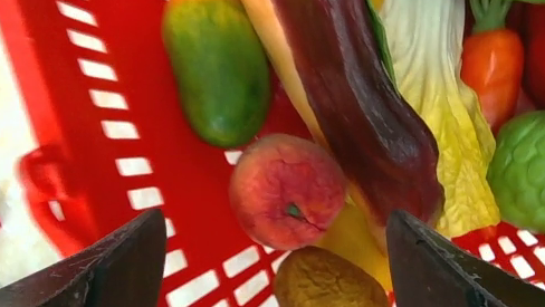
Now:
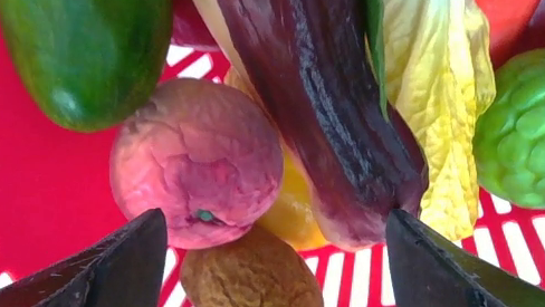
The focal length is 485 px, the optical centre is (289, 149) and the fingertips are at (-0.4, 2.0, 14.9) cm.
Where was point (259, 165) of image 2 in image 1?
[329, 171]
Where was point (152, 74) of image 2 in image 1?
[262, 114]
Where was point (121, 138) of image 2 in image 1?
[239, 159]
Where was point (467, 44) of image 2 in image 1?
[464, 108]
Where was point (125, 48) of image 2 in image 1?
[249, 92]
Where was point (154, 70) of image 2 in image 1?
[262, 114]
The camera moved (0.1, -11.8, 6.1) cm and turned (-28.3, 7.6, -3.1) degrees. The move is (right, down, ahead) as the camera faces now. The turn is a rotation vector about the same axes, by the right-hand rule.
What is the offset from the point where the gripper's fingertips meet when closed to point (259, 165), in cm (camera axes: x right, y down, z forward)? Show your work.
Same point in image 1: (329, 171)
Lens distortion: small
With the camera's turn undone = (329, 171) rotated by (28.3, -7.6, 3.1) degrees = (270, -84)
Shift in y = -84 - 165 = -249 px
Pixels from centre = -84 - 149 = -233 px
Depth = (focal length * move down - pixels from centre * move ahead) / shift = (485 * (-11.8) - (-233) * 6.1) / (-249) = (-5723 - (-1421.3)) / (-249) = -4301.7 / (-249) = 17.3 cm
Right of the camera = (x - centre x) * depth / focal length = (259 - 289) * 17.3 / 485 = -1.1 cm
Down from the camera = (y - centre y) * depth / focal length = (165 - 149) * 17.3 / 485 = 0.6 cm
From the fingertips = (right, down, depth) - fingertips = (-1.1, 0.6, 17.3) - (-0.4, 2.0, 14.9) = (-0.7, -1.4, 2.4) cm
Would closing now pinch that exact spot? no
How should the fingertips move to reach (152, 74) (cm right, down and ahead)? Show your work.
Same point in image 1: (262, 114)
Lens distortion: small
With the camera's turn undone = (262, 114) rotated by (28.3, -7.6, 3.1) degrees = (194, -167)
Shift in y = -167 - 74 = -241 px
Pixels from centre = -167 - 149 = -316 px
Depth = (focal length * move down - pixels from centre * move ahead) / shift = (485 * (-11.8) - (-316) * 6.1) / (-241) = (-5723 - (-1927.6)) / (-241) = -3795.4 / (-241) = 15.7 cm
Right of the camera = (x - centre x) * depth / focal length = (152 - 289) * 15.7 / 485 = -4.4 cm
Down from the camera = (y - centre y) * depth / focal length = (74 - 149) * 15.7 / 485 = -2.4 cm
From the fingertips = (right, down, depth) - fingertips = (-4.4, -2.4, 15.7) - (-0.4, 2.0, 14.9) = (-4.0, -4.4, 0.8) cm
Would closing now pinch that exact spot? no
